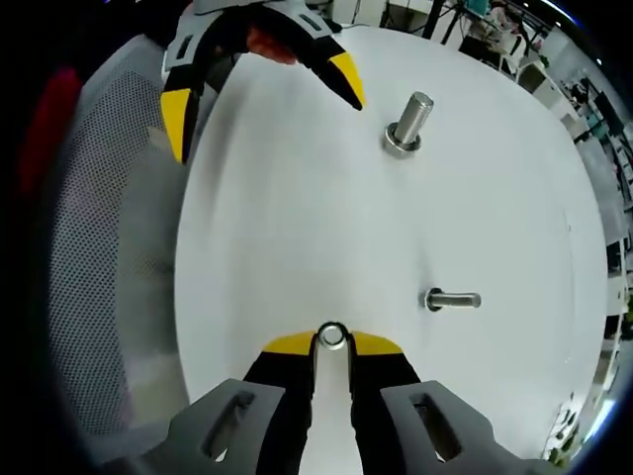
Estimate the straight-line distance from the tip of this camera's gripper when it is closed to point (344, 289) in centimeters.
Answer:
4.0

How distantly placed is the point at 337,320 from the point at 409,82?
12.10 inches

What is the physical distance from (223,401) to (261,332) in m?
0.102

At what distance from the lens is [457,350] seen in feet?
0.465

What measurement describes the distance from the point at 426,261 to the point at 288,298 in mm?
114

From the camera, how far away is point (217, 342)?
0.462 feet

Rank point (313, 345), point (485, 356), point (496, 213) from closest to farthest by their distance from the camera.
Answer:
point (313, 345), point (485, 356), point (496, 213)

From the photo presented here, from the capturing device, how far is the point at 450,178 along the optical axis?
177 millimetres

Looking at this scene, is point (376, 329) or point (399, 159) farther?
point (399, 159)

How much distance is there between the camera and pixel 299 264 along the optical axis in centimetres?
15.6

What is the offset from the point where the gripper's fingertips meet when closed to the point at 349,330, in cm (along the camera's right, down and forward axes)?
(1.5, 0.3, 2.1)

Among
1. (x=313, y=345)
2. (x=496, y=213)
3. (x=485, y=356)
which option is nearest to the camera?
(x=313, y=345)

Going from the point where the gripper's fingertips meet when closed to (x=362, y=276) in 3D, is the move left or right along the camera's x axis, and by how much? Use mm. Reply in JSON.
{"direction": "right", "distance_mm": 25}

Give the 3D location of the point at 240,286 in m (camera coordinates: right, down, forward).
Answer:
(-0.064, 0.034, 0.151)

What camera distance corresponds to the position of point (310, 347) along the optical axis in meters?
0.085

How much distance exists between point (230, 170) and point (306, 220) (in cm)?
8.8

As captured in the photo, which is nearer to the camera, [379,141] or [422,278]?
[422,278]

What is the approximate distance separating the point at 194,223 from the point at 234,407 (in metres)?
0.161

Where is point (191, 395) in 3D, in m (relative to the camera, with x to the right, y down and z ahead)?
(-0.123, 0.142, 0.127)

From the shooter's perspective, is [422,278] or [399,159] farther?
[399,159]

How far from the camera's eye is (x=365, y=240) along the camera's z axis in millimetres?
161

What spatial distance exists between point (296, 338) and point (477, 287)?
168 mm

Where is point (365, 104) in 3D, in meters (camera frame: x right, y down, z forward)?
(0.047, -0.154, 0.194)

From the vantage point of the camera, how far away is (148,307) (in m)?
0.158

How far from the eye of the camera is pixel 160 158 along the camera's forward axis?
172mm

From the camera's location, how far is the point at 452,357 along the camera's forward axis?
0.461 feet

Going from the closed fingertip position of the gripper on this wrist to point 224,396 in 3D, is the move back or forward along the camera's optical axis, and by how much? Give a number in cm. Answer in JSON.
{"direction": "back", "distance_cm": 7.8}
